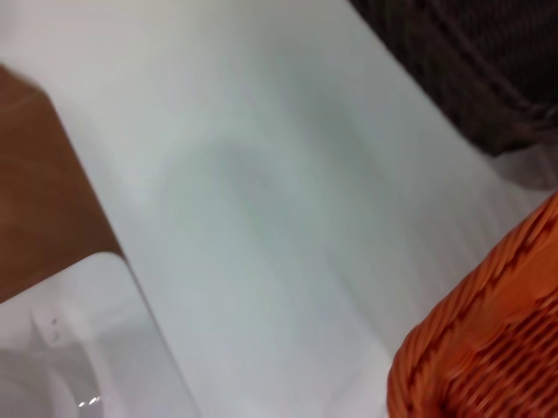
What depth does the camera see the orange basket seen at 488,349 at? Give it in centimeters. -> ~29.9 centimeters.
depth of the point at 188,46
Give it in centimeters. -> ~36.8 centimeters.
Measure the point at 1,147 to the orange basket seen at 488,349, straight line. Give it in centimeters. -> ~32.7 centimeters.
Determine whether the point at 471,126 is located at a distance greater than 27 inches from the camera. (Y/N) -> N.
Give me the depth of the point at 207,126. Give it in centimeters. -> ~35.1 centimeters.
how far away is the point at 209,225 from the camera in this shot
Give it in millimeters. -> ~332 millimeters.
